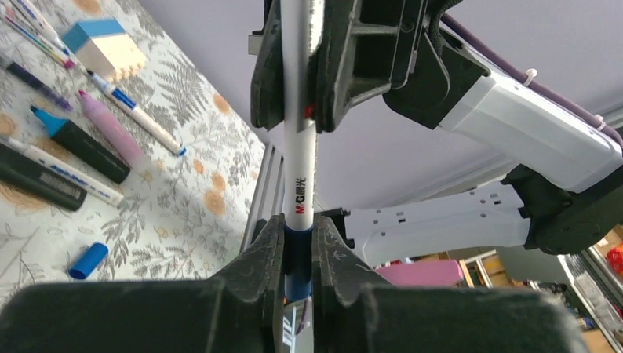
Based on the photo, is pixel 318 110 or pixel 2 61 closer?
pixel 318 110

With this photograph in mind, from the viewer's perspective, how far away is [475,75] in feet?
0.806

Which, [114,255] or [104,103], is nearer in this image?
[114,255]

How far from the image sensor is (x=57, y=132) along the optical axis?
30.1 cm

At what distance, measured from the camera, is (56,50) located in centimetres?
34.3

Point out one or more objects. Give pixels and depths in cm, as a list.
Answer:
- white pen (302, 166): 9.8 cm

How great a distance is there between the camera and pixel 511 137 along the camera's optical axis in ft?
0.958

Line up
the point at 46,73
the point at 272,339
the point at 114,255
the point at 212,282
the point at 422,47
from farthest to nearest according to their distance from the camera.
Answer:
the point at 46,73, the point at 114,255, the point at 422,47, the point at 272,339, the point at 212,282

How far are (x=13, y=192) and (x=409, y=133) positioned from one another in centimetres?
62.5

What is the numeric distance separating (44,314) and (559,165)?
0.381 m

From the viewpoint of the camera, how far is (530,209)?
355mm

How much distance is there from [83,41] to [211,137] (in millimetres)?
210

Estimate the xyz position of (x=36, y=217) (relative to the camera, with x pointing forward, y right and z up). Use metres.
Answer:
(0.267, -0.222, -0.033)

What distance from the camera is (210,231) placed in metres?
0.434

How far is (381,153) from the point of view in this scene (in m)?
0.725

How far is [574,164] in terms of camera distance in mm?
310

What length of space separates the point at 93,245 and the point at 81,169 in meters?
0.082

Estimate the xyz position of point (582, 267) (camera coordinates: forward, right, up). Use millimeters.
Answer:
(3236, 2615, -875)
